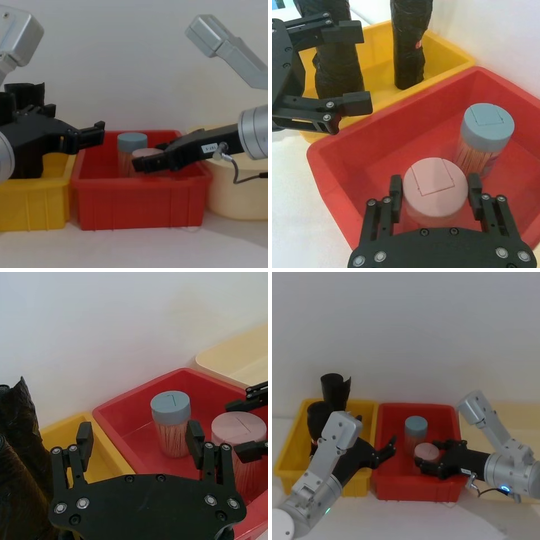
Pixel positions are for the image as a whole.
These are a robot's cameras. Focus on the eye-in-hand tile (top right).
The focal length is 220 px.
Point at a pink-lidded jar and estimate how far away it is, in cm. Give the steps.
Pixel: (432, 203)
Edges: (403, 188), (467, 188)
Apparent span = 467 - 403 = 64 px
Actual span ~ 4.3 cm
Depth = focal length * actual span / apparent span = 220 * 4.3 / 64 = 14.8 cm
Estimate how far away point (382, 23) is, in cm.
34.8
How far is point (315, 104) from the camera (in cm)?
13.9
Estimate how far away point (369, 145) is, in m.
0.23
